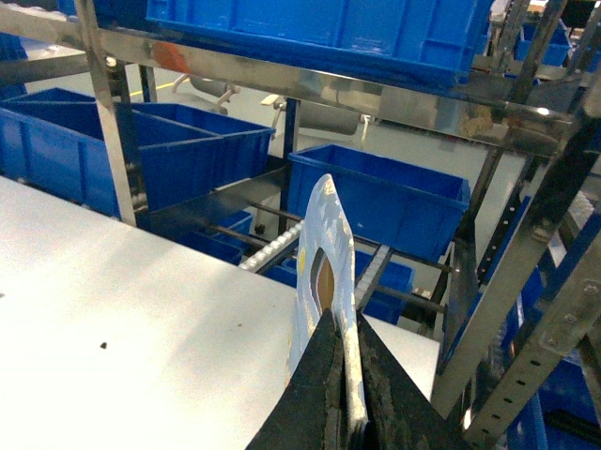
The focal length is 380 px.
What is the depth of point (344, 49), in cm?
40.0
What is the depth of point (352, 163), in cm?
117.7
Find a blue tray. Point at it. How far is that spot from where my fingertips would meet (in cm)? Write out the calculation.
Where the fingertips would meet: pixel (341, 316), depth ≈ 10.1 cm
Blue tray: pixel (406, 206), depth ≈ 87.9 cm
Forward = object depth − fingertip depth = 87.9 − 10.1 = 77.8 cm
Right of the fingertips ≈ 22.1 cm
Down from the fingertips ≈ -8.2 cm
Total distance = √(forward² + right² + down²) = √(77.8² + 22.1² + (-8.2)²) = 81.3 cm
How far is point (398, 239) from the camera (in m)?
0.914
